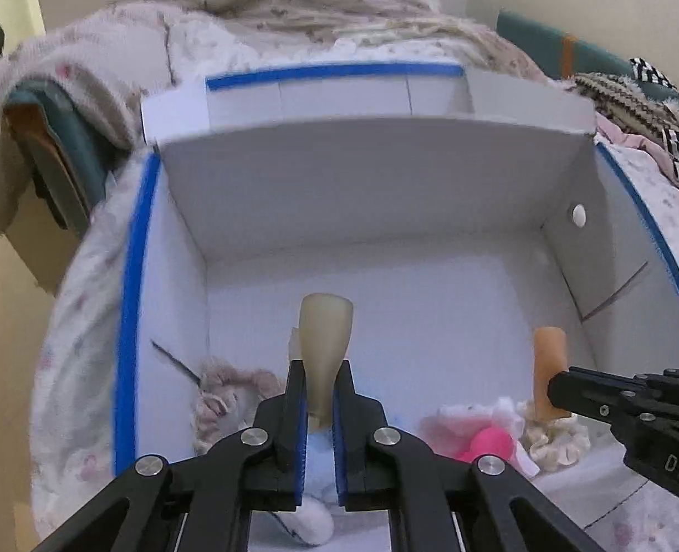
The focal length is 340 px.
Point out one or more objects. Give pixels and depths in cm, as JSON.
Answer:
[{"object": "white box", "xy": [377, 190], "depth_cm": 23.9}]

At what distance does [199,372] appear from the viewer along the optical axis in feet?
0.676

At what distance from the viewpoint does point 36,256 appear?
65.6cm

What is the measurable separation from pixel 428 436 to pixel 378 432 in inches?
6.03

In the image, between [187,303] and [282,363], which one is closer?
[187,303]

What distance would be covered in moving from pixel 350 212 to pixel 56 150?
1.343ft

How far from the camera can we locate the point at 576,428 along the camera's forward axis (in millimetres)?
180

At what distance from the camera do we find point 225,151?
0.185 m

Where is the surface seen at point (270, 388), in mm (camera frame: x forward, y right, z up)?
(208, -44, -73)

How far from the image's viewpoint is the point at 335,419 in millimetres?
94

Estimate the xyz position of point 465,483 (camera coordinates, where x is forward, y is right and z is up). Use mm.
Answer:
(68, 31, -50)

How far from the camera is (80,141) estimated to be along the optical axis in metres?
0.351

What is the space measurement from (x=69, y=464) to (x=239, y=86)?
436 millimetres

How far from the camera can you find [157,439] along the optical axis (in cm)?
12.2

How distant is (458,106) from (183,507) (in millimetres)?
490

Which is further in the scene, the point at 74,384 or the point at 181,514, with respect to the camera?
the point at 74,384

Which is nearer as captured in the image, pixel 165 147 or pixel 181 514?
pixel 181 514

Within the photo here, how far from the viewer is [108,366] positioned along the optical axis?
9.26 inches
